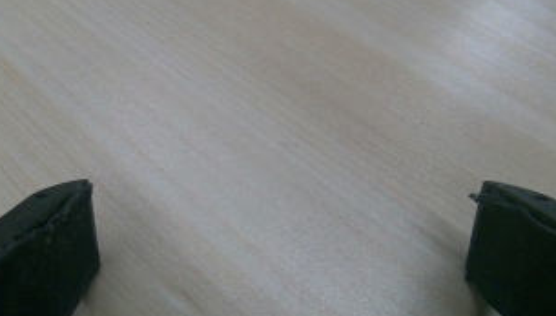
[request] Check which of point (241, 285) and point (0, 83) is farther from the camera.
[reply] Point (0, 83) is further away.
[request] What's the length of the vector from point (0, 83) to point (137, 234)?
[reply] About 7.1 cm, straight-line.
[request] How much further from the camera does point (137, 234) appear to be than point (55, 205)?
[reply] Point (137, 234) sits 3.1 cm further back.
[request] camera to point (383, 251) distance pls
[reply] It's about 10.4 cm away.
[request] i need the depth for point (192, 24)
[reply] Somewhere near 13.7 cm.
